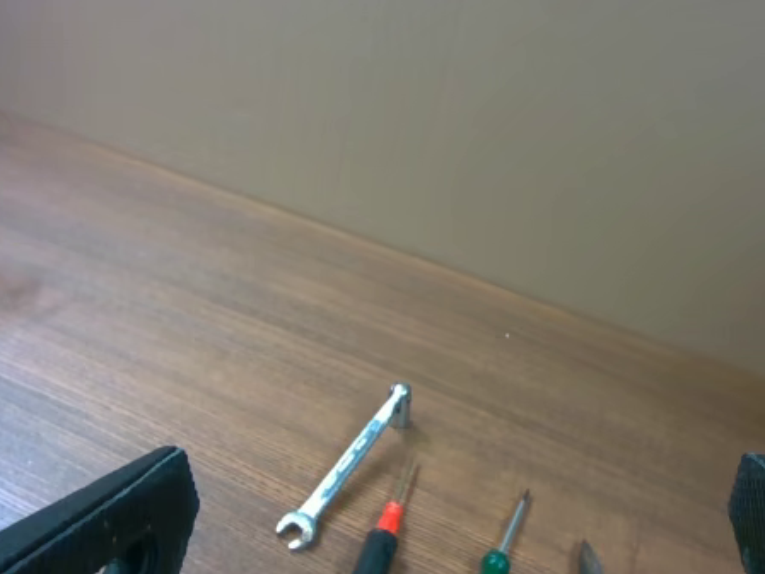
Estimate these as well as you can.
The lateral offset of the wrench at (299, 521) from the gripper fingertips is 8.8 cm left.
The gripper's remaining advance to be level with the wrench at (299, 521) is 14.0 cm.
